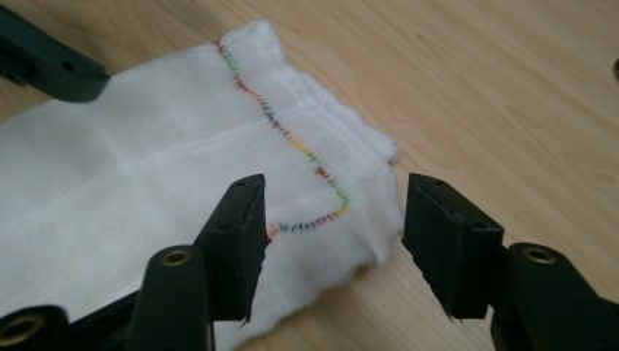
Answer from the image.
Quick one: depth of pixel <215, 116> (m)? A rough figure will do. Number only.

0.17

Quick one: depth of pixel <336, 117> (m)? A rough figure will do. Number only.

0.17

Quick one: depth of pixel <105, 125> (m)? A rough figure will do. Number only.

0.16

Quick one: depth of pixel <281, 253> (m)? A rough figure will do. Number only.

0.13

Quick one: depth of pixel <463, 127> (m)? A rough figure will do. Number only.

0.18

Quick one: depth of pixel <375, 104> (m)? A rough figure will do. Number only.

0.18

